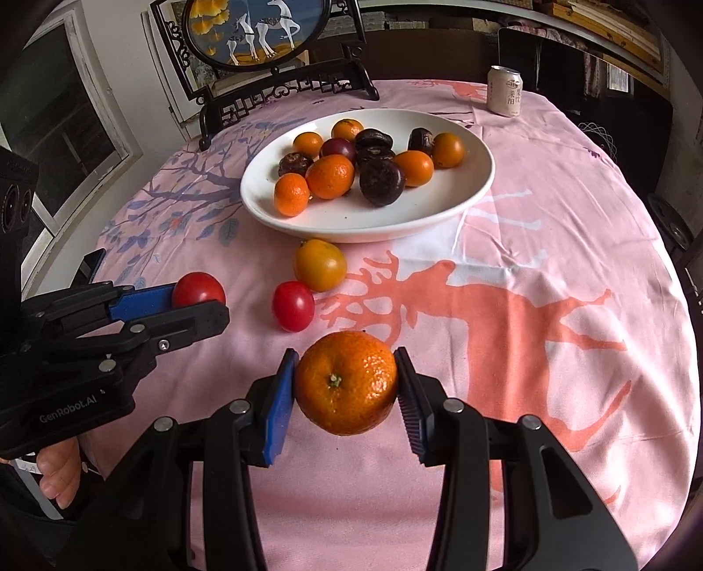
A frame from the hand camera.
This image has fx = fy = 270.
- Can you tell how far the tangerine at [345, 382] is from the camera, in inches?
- 3.7 inches
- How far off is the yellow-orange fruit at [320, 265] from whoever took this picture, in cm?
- 17.5 centimetres
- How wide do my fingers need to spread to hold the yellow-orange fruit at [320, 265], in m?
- 0.036 metres
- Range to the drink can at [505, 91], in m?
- 0.305 metres
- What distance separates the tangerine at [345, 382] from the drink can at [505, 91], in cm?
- 49.5 centimetres
